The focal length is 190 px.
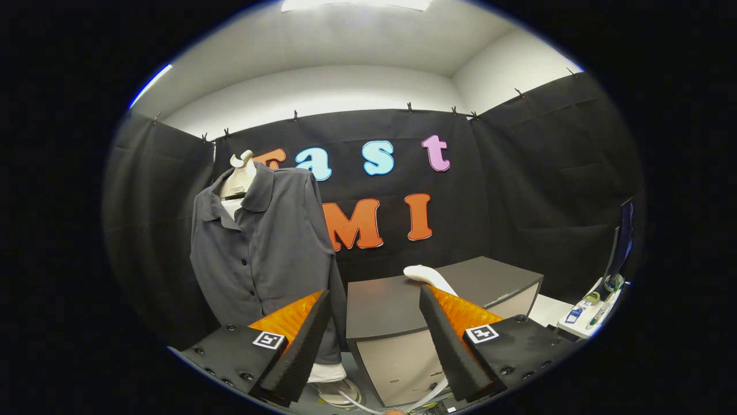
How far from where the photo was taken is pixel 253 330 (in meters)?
0.064

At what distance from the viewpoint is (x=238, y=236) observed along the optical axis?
40.2 centimetres

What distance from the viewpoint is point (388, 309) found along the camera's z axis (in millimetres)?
444

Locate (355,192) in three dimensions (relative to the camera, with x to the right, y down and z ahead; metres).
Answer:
(-0.117, -0.160, 1.172)

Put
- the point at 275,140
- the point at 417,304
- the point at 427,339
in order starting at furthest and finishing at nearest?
the point at 275,140, the point at 417,304, the point at 427,339

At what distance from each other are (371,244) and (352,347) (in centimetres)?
88.6

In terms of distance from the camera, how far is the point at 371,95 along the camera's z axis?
1.507 meters

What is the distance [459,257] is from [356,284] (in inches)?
36.95

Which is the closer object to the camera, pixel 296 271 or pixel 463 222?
pixel 296 271

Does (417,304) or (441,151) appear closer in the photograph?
(417,304)

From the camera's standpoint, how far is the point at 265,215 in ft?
1.391

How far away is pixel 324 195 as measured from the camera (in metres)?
1.144

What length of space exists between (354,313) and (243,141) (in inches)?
56.61

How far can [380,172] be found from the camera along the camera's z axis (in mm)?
1190

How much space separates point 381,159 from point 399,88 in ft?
4.053

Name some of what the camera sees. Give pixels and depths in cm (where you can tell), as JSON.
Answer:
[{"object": "monitor", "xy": [622, 242]}, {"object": "white garment steamer", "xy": [427, 275], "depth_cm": 53.5}, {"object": "grey cabinet", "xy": [380, 300], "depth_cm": 50.3}, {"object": "white table", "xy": [590, 314]}, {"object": "pale mannequin torso", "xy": [238, 180], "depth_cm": 43.7}, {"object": "dark grey buttoned shirt", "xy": [262, 253], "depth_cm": 41.7}]

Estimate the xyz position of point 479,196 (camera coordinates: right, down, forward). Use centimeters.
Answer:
(80.2, -16.4, 127.0)

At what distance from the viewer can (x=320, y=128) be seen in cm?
112.5
